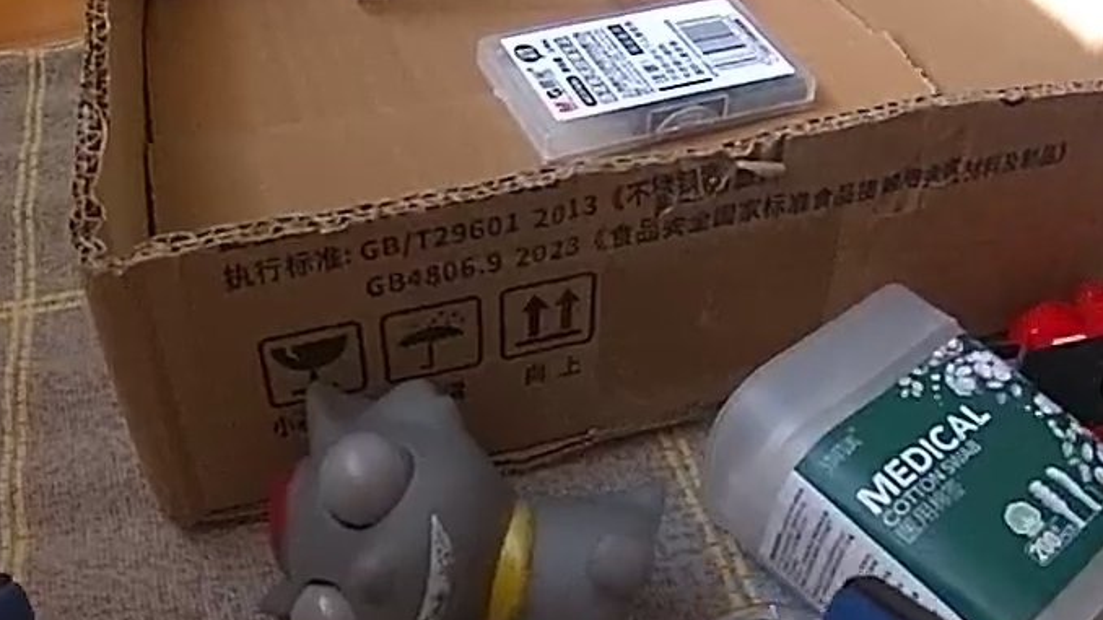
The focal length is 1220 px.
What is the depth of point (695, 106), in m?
0.340
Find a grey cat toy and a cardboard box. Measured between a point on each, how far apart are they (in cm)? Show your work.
Grey cat toy: at (410, 554), depth ≈ 20.7 cm
Cardboard box: at (301, 179), depth ≈ 33.3 cm
Gap across the image ≈ 8.3 cm
Depth gap = 33.3 − 20.7 = 12.6 cm
Straight-line distance = √(gap across the image² + depth gap²) = √(8.3² + 12.6²) = 15.1 cm
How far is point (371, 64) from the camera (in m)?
0.390
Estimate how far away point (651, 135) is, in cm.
34.2
